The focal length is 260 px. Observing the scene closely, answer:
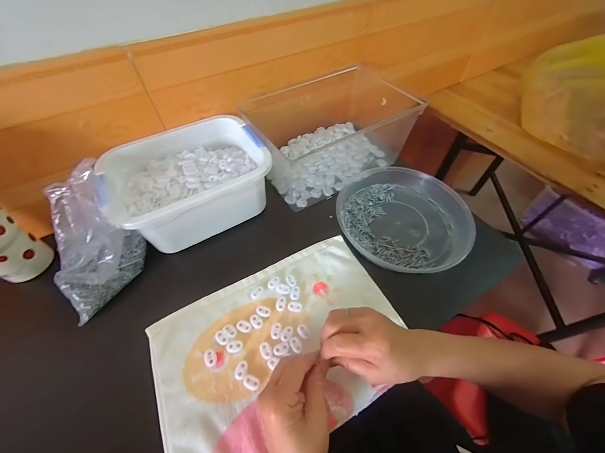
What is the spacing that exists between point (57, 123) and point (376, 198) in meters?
0.553

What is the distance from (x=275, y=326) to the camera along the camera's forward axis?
368 mm

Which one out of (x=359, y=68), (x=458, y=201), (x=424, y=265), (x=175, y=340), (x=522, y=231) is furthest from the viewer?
(x=522, y=231)

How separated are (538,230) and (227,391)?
1.717m

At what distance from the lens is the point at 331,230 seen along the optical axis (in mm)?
510

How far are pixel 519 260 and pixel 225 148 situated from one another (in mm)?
1325

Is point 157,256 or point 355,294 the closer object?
point 355,294

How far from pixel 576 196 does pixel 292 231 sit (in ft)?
2.061

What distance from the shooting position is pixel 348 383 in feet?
1.072

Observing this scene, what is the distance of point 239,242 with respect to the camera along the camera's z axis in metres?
0.500

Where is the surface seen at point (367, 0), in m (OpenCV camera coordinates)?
(0.128, -0.445, 0.502)

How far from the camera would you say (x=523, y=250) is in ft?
3.699

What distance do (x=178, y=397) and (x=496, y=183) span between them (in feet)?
5.382

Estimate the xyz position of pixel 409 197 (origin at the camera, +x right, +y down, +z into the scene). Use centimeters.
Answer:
(22.0, -6.1, 52.5)

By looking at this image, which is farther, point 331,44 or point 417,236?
point 331,44

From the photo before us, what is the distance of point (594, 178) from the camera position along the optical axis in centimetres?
58.4

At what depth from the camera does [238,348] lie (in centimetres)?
35.4

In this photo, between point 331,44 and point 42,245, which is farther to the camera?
point 331,44

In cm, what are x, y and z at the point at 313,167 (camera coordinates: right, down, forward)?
(2.5, -12.8, 55.8)

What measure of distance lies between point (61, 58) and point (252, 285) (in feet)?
1.336

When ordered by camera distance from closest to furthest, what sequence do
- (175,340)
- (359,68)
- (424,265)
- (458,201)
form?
(175,340) < (424,265) < (458,201) < (359,68)

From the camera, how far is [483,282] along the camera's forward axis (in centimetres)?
130.6

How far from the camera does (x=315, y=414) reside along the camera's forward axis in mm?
254
